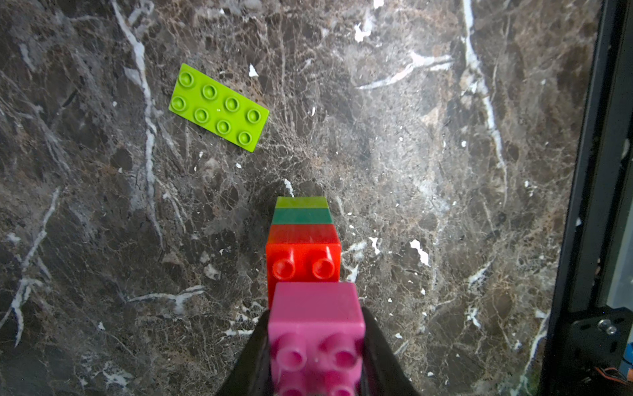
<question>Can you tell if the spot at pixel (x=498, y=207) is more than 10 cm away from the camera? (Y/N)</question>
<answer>Y</answer>
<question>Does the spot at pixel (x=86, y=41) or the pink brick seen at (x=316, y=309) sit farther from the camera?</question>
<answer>the spot at pixel (x=86, y=41)</answer>
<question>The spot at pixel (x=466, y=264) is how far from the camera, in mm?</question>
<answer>about 223 mm</answer>
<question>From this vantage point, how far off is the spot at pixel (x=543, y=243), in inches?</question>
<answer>about 8.7 in</answer>
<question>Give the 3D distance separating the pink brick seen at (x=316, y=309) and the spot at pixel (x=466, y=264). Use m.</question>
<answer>about 0.206 m</answer>
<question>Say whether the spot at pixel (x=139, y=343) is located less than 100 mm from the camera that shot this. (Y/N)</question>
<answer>N</answer>
